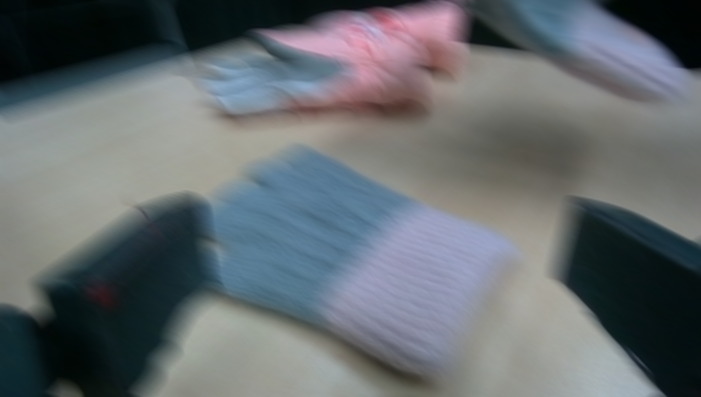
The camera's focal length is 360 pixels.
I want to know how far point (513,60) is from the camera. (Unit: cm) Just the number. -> 41.5
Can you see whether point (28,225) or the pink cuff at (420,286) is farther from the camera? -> point (28,225)
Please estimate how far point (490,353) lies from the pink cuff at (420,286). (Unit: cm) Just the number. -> 3.5
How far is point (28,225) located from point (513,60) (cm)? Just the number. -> 47.0
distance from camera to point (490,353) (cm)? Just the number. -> 13.4
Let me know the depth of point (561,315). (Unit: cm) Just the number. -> 14.5
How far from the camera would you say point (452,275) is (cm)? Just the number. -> 14.2
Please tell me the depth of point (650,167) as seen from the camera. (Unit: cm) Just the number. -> 22.6
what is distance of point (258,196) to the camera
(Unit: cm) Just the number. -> 21.1
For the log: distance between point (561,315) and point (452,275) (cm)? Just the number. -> 4.9
